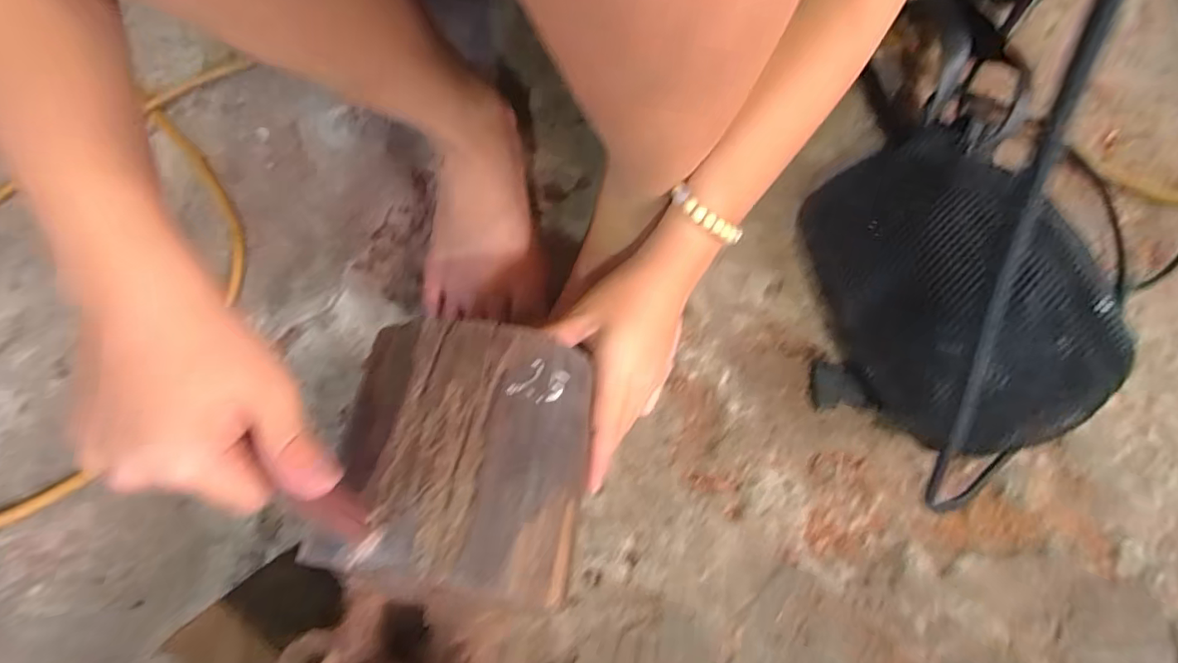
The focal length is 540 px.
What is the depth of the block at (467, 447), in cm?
24.4
